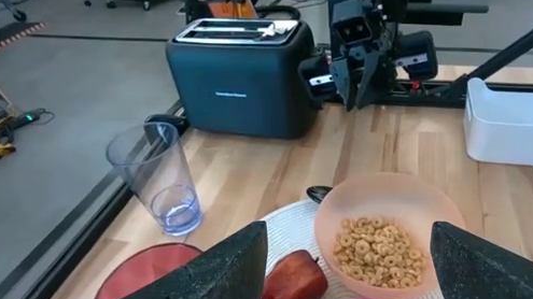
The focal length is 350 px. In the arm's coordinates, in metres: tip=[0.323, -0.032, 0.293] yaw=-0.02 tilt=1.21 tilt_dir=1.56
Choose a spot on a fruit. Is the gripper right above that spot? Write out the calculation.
Fruit: pixel (295, 288)
Going straight down, the gripper lands: below the picture
Error right in the picture ≈ -0.046 m
Error up in the picture ≈ 0.129 m
Picture right, in the arm's axes = (cos(yaw), sin(yaw)) = (cos(-0.02), sin(-0.02)) = (1.000, -0.020)
Picture up, in the arm's axes = (-sin(yaw), cos(yaw)) = (0.020, 1.000)
Move = error right * picture right + error up * picture up = -0.046 * (1.000, -0.020) + 0.129 * (0.020, 1.000) = (-0.043, 0.130) m
Goal = tip + move = (0.323, -0.032) + (-0.043, 0.130) = (0.280, 0.098) m
Length of the move = sqrt((-0.043)^2 + 0.130^2) = 0.137 m
Lined up (within 0.02 m)? 0.137 >= 0.02, so no
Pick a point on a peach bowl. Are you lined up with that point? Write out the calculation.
Peach bowl: pixel (395, 197)
Going straight down, the gripper lands: below the picture
Error right in the picture ≈ 0.085 m
Error up in the picture ≈ 0.277 m
Picture right, in the arm's axes = (cos(yaw), sin(yaw)) = (cos(-0.02), sin(-0.02)) = (1.000, -0.020)
Picture up, in the arm's axes = (-sin(yaw), cos(yaw)) = (0.020, 1.000)
Move = error right * picture right + error up * picture up = 0.085 * (1.000, -0.020) + 0.277 * (0.020, 1.000) = (0.091, 0.275) m
Goal = tip + move = (0.323, -0.032) + (0.091, 0.275) = (0.414, 0.243) m
Length of the move = sqrt(0.091^2 + 0.275^2) = 0.290 m
Lined up (within 0.02 m)? 0.290 >= 0.02, so no
